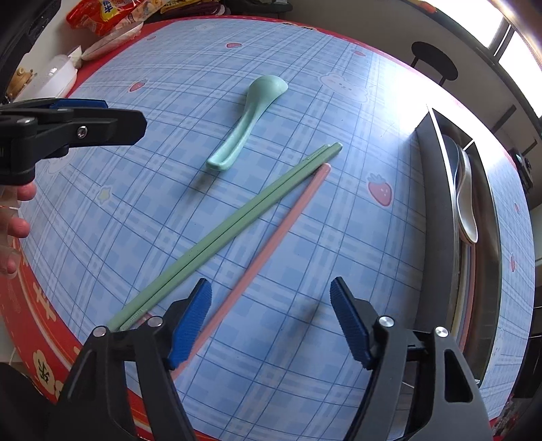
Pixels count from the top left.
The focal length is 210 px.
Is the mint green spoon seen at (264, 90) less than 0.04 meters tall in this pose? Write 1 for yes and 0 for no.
1
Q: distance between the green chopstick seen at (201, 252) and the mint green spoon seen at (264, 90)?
approx 0.154 meters
